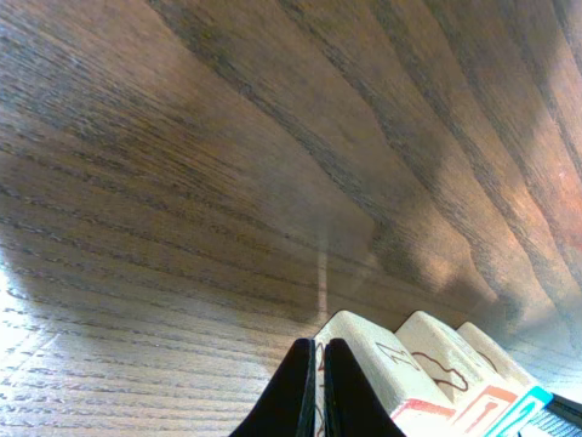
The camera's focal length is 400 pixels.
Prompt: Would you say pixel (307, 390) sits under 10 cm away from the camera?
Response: Yes

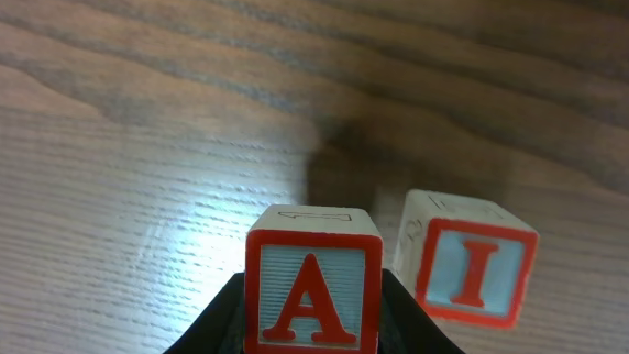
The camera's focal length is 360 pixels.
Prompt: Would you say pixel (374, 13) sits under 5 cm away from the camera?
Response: No

